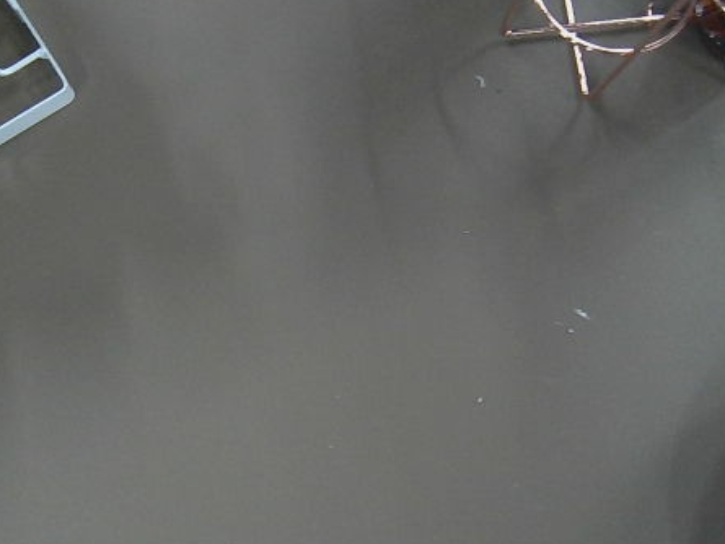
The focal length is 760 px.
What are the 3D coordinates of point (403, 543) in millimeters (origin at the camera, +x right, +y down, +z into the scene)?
(21, 139, 385)

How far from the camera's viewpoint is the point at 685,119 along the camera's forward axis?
1.442 feet

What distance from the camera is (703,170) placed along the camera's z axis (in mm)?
435

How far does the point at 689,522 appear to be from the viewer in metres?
0.400

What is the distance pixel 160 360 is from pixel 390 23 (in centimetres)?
22.8

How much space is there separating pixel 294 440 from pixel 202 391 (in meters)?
0.054

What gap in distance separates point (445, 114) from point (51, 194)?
0.221m

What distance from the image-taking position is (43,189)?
15.95 inches

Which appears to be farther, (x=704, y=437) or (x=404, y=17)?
(x=404, y=17)

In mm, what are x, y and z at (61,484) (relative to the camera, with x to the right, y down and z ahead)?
(-154, 109, 378)

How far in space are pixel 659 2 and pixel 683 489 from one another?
275 mm

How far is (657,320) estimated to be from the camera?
41.7 cm

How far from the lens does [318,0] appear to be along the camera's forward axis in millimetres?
436

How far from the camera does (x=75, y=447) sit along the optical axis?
0.382m

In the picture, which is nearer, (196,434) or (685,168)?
(196,434)

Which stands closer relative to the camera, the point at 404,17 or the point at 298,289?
the point at 298,289

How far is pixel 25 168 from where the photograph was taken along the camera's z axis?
0.407 meters

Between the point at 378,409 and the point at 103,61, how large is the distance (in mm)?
245

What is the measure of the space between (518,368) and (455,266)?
0.211ft

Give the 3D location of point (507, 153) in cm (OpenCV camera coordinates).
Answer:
(8.0, -6.6, 42.8)

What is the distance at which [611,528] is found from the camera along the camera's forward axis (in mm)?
396
